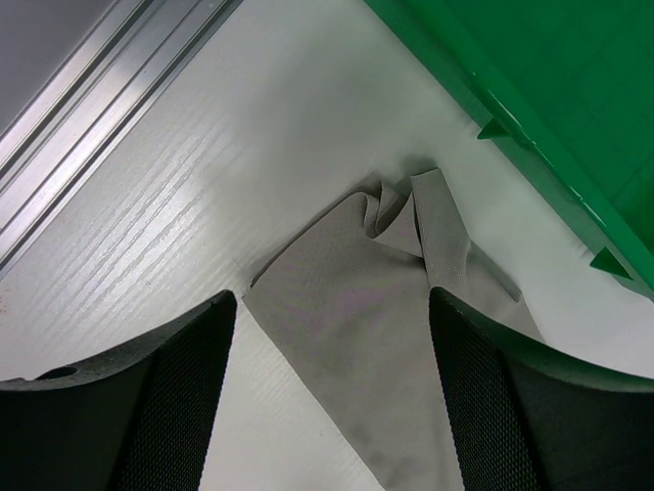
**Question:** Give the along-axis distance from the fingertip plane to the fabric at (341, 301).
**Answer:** Approximately 5.0 cm.

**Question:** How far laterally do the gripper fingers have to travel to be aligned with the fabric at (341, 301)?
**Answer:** My estimate is 0.7 cm to the right.

